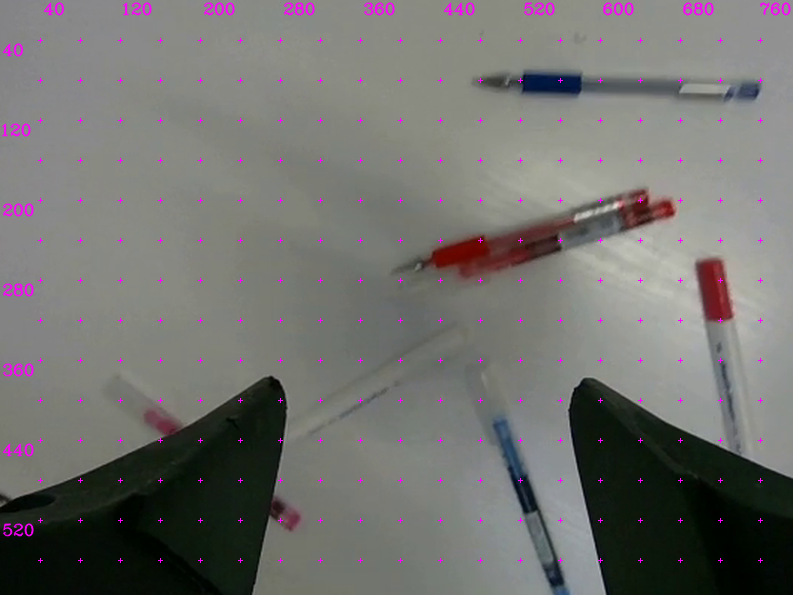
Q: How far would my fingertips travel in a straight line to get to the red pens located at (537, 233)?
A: 7.0 in.
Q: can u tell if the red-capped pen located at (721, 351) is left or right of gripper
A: Right.
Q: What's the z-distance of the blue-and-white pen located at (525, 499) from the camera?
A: 12.8 in.
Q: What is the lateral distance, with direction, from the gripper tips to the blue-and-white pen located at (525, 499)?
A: 2.0 in to the right.
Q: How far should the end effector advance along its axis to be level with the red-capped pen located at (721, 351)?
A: 3.8 in.
